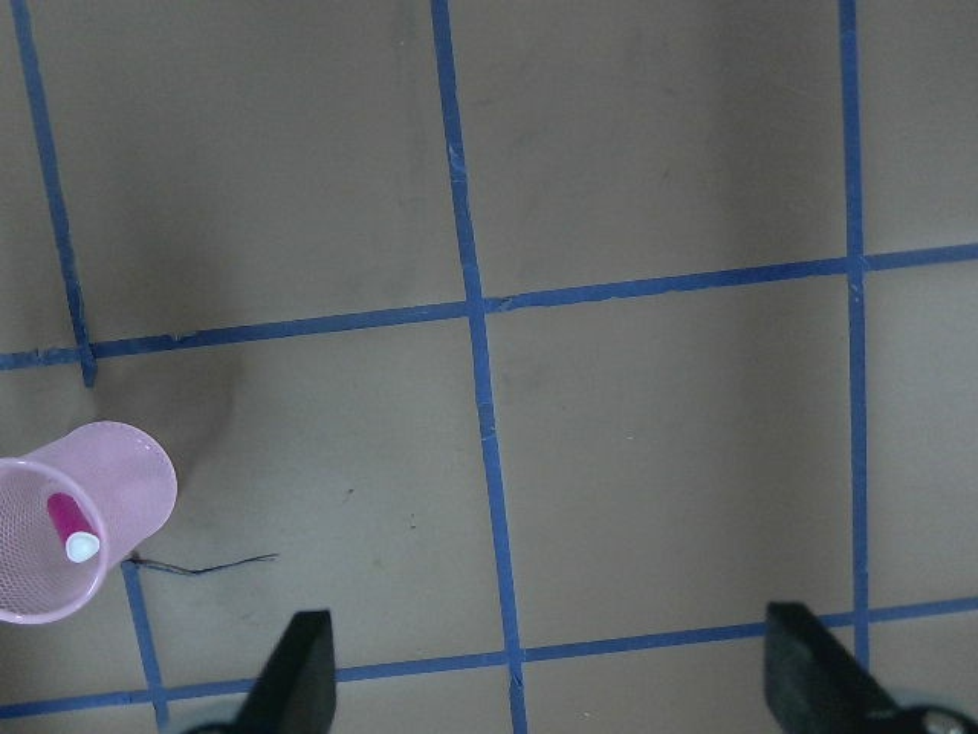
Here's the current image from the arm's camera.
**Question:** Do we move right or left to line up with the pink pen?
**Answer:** left

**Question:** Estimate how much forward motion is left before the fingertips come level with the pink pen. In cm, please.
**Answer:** ~18.4 centimeters

